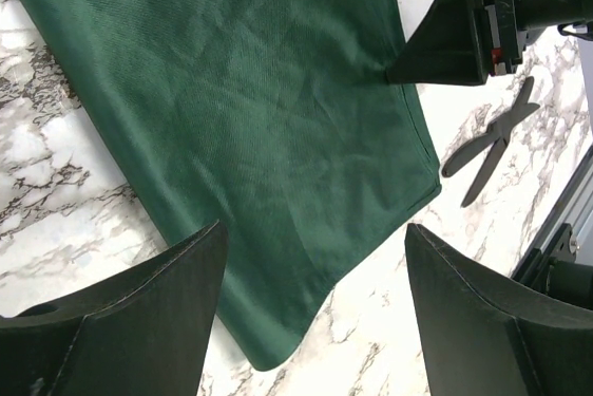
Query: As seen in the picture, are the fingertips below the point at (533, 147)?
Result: Yes.
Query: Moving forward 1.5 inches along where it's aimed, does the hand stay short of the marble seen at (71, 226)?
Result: no
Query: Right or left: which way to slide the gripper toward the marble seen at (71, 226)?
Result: Left, that's it.
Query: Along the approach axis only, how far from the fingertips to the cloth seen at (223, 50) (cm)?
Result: I'd say 13 centimetres.
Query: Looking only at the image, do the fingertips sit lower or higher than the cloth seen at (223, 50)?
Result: In the image, the fingertips appear lower than the cloth seen at (223, 50).
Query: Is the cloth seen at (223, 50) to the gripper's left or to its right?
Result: left
